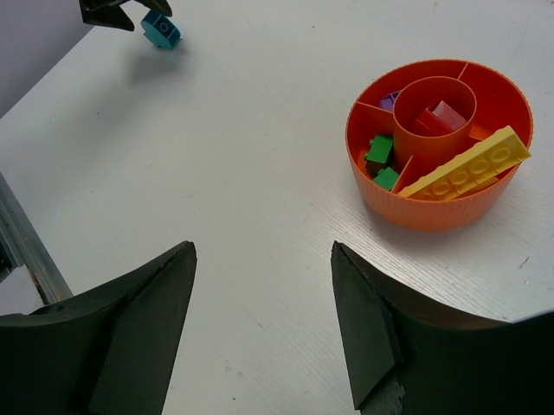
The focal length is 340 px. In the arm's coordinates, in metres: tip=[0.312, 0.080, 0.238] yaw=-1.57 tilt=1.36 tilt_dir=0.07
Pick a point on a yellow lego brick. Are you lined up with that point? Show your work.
Yellow lego brick: pixel (503, 150)
Going straight down, the gripper lands at: (337, 325)
Gap right in the picture ≈ 0.148 m
Gap up in the picture ≈ 0.103 m
Picture right, in the arm's axes = (cos(yaw), sin(yaw)) = (cos(-1.57), sin(-1.57)) = (0.001, -1.000)
Picture up, in the arm's axes = (-sin(yaw), cos(yaw)) = (1.000, 0.001)
Move = gap right × picture right + gap up × picture up = 0.148 × (0.001, -1.000) + 0.103 × (1.000, 0.001) = (0.103, -0.148) m
New position = tip + move = (0.312, 0.080) + (0.103, -0.148) = (0.415, -0.068) m
Length of the move = √(0.103² + (-0.148)²) = 0.180 m
Lined up (within 0.02 m)? 0.180 ≥ 0.02, so no
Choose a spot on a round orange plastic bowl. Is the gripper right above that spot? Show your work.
Round orange plastic bowl: pixel (503, 105)
Going straight down, the gripper lands at: (337, 325)
Gap right in the picture ≈ 0.173 m
Gap up in the picture ≈ 0.171 m
Picture right, in the arm's axes = (cos(yaw), sin(yaw)) = (cos(-1.57), sin(-1.57)) = (0.001, -1.000)
Picture up, in the arm's axes = (-sin(yaw), cos(yaw)) = (1.000, 0.001)
Move = gap right × picture right + gap up × picture up = 0.173 × (0.001, -1.000) + 0.171 × (1.000, 0.001) = (0.171, -0.173) m
New position = tip + move = (0.312, 0.080) + (0.171, -0.173) = (0.483, -0.093) m
Length of the move = √(0.171² + (-0.173)²) = 0.243 m
Lined up (within 0.02 m)? 0.243 ≥ 0.02, so no
